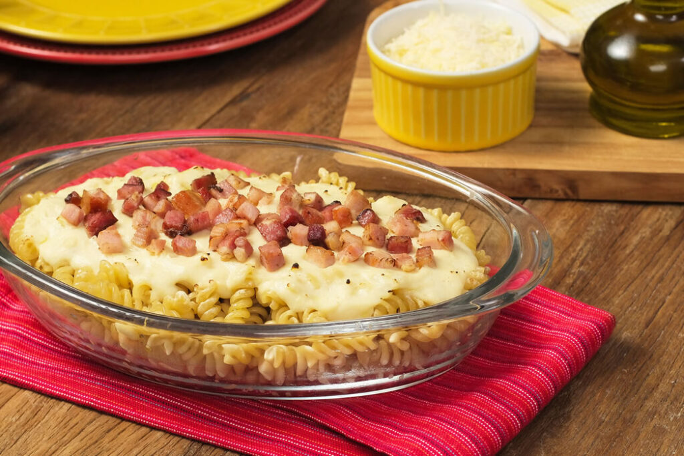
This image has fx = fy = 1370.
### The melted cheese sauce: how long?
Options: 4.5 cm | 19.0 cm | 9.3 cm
19.0 cm

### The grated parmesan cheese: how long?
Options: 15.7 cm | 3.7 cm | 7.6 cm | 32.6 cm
7.6 cm

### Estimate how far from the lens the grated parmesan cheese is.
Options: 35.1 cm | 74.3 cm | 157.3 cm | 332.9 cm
74.3 cm

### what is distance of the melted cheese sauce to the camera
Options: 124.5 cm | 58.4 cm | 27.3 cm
58.4 cm

